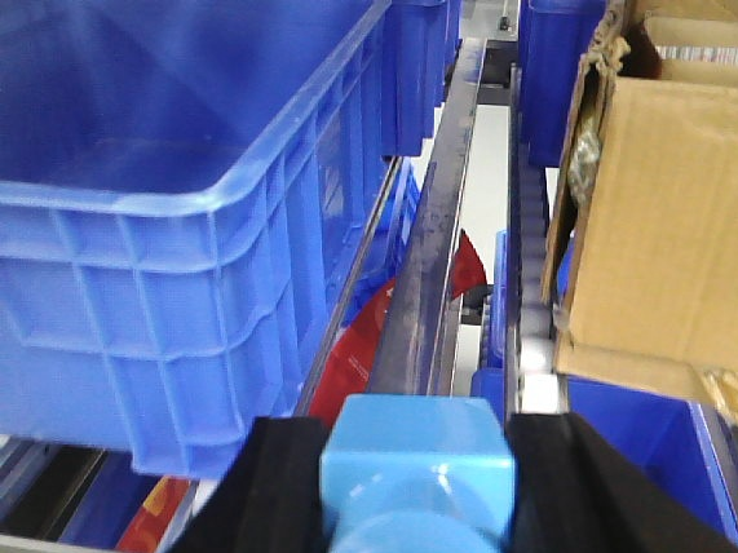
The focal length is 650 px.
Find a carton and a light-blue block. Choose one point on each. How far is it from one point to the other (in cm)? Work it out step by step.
Carton: at (697, 206), depth ≈ 30.9 cm
Light-blue block: at (414, 452), depth ≈ 9.4 cm
Difference across the image ≈ 14.9 cm
Depth difference = 30.9 − 9.4 = 21.5 cm
Straight-line distance = √(difference across the image² + depth difference²) = √(14.9² + 21.5²) = 26.2 cm
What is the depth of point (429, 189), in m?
0.563
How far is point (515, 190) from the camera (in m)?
0.632
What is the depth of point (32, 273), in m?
0.265
